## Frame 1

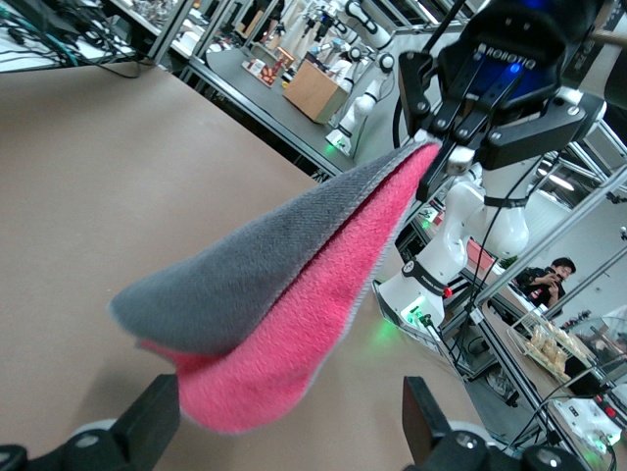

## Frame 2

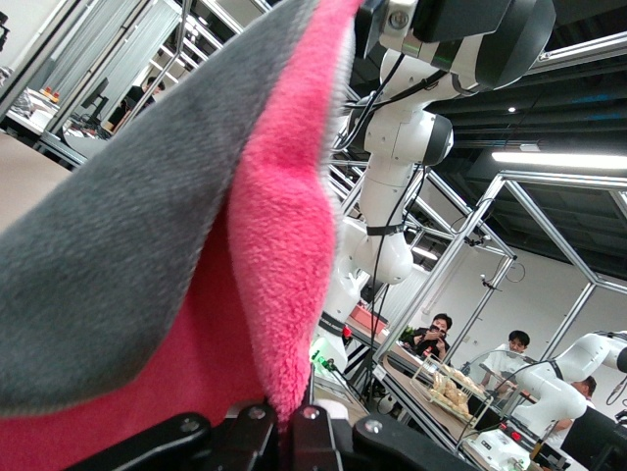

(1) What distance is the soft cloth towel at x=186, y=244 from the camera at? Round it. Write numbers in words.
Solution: thirteen centimetres
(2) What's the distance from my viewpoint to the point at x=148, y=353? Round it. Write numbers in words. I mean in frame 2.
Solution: fourteen centimetres
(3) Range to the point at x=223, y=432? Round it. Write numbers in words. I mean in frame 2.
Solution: eleven centimetres
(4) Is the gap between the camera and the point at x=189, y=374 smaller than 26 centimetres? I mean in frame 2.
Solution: yes
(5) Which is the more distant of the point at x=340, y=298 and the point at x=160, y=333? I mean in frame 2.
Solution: the point at x=340, y=298
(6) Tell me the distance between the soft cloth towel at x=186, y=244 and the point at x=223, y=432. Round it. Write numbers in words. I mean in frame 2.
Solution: six centimetres
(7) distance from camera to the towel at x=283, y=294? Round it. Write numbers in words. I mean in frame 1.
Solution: twenty-one centimetres
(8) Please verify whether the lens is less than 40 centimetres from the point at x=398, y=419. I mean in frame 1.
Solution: no
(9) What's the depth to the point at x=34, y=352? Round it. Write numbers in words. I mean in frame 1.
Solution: thirty-six centimetres
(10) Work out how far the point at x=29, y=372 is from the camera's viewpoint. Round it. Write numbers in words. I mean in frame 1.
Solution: thirty-four centimetres
